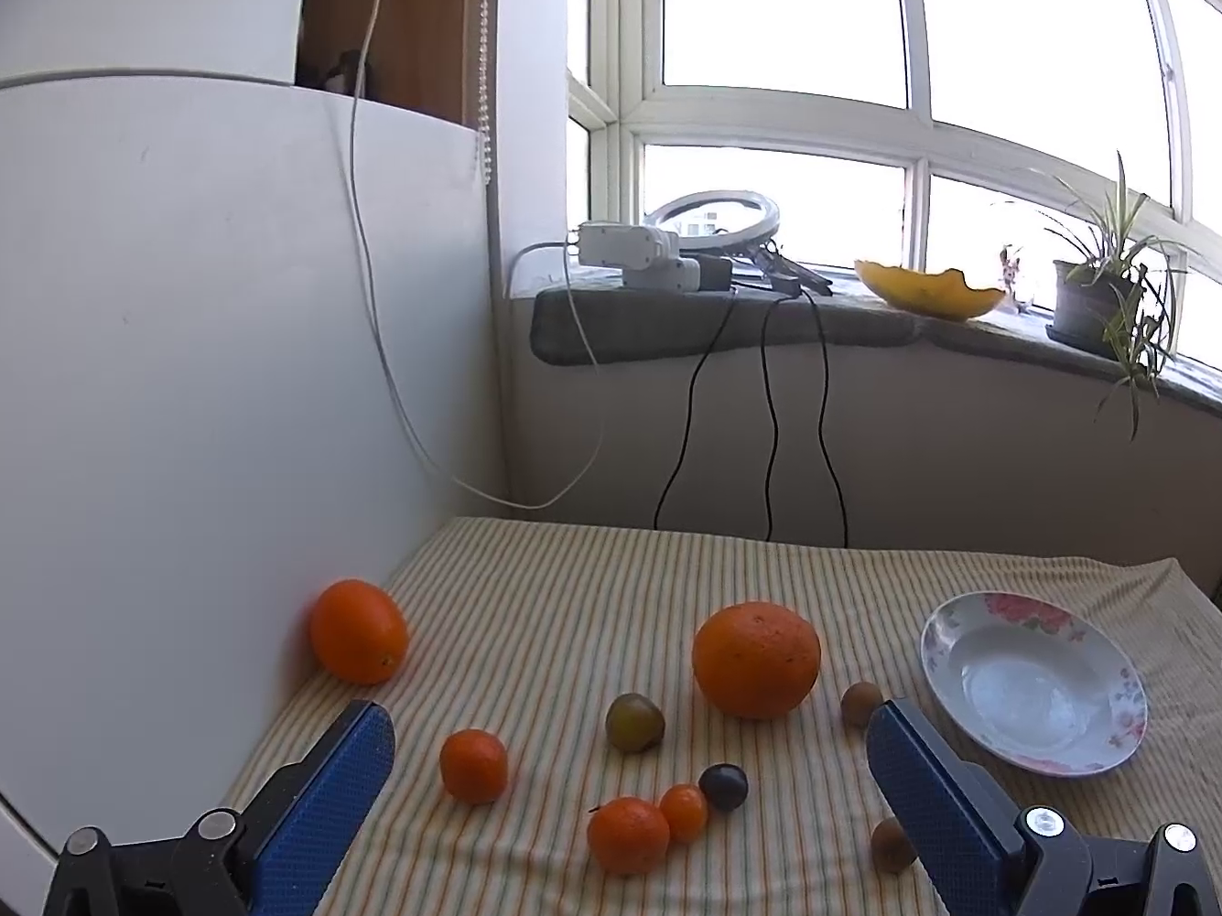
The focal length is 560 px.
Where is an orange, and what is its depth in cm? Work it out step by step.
Location: (757, 656)
Endpoints: (692, 660), (819, 660)
Apparent size = 819 - 692 = 127 px
Physical size ≈ 7.1 cm
Depth = focal length · physical size / apparent size = 560 · 7.1 / 127 = 31.3 cm
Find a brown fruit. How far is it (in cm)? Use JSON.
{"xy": [894, 854], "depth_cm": 20.8}
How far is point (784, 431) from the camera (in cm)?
57.6
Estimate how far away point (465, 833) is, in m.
0.237
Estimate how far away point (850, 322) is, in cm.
52.1
